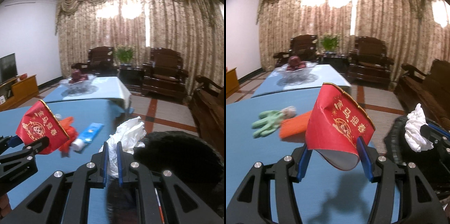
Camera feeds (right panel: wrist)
Q1. Camera-wise, the green glove at (x=267, y=122) or the crumpled red paper cup at (x=338, y=124), which is closer?
A1. Looks like the crumpled red paper cup.

Q2. Can you tell how far point (x=405, y=37) is from the camera?
A2. Point (x=405, y=37) sits about 1705mm away.

Q3. nearer the camera? point (x=364, y=179) or point (x=375, y=61)
A3. Point (x=364, y=179) is closest.

Q4. Find the depth of point (x=385, y=41).
A4. About 1920mm from the camera.

